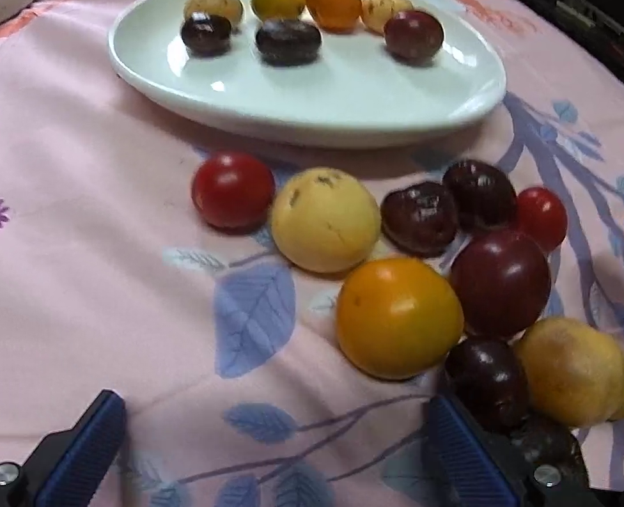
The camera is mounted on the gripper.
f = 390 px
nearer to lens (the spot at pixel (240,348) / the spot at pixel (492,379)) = spot at pixel (492,379)
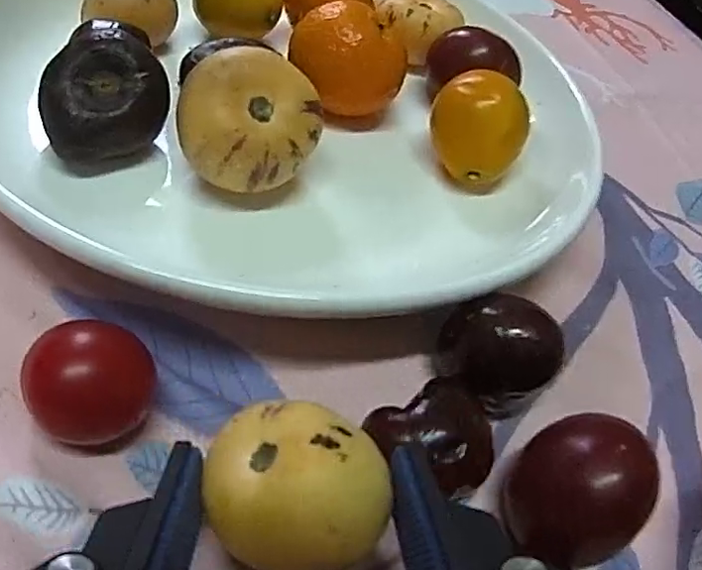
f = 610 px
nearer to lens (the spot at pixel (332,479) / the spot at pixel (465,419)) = spot at pixel (332,479)
